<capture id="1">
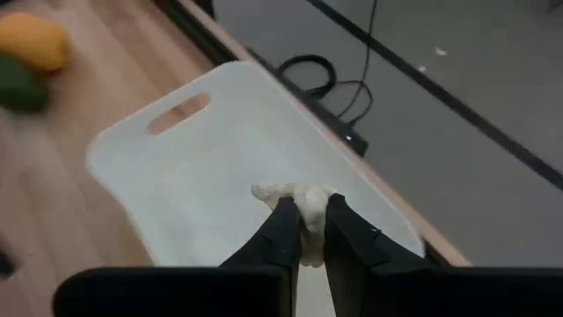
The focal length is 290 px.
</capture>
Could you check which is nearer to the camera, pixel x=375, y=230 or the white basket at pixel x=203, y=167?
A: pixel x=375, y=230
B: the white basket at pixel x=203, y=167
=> A
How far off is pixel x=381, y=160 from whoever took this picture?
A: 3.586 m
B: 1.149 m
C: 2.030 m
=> B
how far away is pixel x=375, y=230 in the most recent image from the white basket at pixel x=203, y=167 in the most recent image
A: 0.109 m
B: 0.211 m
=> B
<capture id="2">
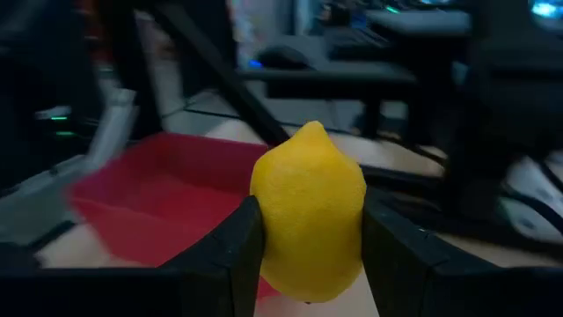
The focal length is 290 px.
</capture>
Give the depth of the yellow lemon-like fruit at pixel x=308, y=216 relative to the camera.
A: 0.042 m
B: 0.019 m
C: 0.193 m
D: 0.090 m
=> D
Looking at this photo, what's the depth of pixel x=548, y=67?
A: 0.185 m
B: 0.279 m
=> A
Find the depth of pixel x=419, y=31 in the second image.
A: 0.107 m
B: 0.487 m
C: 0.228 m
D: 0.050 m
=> B
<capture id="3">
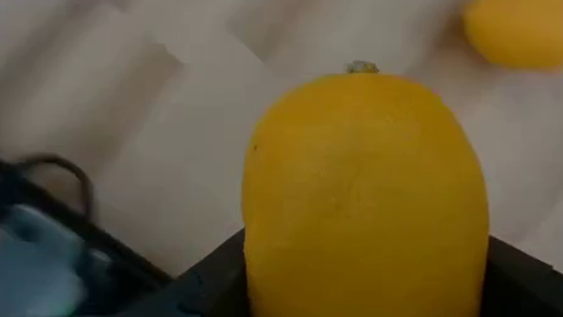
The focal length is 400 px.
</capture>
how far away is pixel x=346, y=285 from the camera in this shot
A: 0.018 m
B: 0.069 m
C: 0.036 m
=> B
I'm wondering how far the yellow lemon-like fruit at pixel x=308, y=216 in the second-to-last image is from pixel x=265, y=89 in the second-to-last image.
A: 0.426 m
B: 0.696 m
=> A
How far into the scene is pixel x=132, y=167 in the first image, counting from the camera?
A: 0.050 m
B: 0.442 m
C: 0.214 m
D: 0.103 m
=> C
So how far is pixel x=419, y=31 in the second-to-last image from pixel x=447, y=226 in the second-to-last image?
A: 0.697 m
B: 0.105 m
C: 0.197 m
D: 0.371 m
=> D
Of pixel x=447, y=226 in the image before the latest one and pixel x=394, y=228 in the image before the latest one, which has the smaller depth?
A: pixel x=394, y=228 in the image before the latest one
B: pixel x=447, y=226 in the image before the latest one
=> A
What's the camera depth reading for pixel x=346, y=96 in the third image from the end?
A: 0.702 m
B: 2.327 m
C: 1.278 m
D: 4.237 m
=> C
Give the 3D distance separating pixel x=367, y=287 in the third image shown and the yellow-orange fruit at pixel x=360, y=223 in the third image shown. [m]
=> 0.012 m
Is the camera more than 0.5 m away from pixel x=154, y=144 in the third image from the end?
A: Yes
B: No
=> B
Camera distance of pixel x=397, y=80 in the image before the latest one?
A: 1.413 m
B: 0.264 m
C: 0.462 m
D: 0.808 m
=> C
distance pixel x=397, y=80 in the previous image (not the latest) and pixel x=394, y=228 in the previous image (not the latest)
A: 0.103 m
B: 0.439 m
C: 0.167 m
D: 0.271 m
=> B
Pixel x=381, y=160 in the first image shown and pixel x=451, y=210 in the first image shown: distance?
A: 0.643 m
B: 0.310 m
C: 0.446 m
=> B
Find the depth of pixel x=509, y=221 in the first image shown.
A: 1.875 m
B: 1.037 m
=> B
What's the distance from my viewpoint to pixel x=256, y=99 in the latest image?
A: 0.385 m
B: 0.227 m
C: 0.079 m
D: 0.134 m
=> B
